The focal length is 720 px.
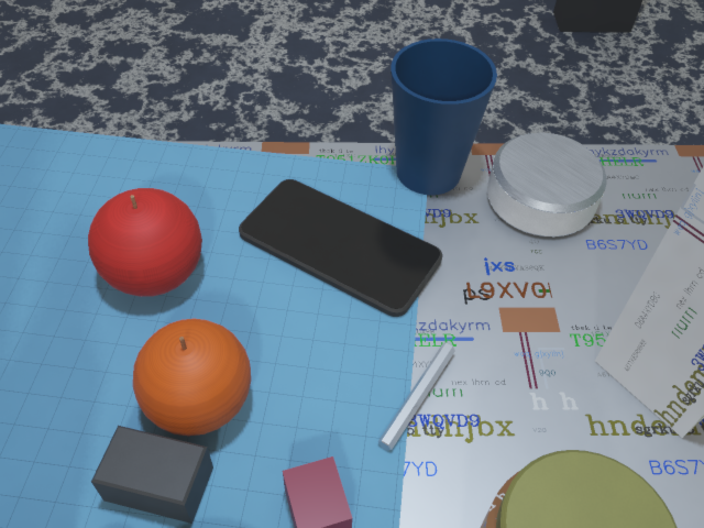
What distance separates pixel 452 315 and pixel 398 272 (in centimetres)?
4.8

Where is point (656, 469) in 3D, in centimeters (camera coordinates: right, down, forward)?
(18.2, 12.3, 43.3)

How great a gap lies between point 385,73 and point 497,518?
1.55 m

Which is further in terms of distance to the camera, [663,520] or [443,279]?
[443,279]

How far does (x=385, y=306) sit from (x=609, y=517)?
0.22m

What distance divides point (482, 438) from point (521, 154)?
224mm

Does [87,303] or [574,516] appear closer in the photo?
[574,516]

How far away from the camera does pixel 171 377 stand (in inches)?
15.53

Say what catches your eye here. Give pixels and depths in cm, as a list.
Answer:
- cup (438,124): 50.0 cm
- can (546,184): 53.1 cm
- phone (342,246): 52.2 cm
- block (153,474): 38.9 cm

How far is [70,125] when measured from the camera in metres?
1.61

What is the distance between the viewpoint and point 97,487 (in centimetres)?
39.3

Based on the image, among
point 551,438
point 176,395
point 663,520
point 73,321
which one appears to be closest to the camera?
point 663,520

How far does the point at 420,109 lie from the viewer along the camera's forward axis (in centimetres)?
49.4

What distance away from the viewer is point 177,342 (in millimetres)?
405

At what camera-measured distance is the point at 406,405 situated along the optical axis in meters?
0.44

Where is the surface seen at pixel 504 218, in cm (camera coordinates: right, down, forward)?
(11.6, -3.5, 54.8)

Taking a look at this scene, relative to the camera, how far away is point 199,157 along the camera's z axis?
587 mm

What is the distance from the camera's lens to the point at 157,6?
1.91 meters
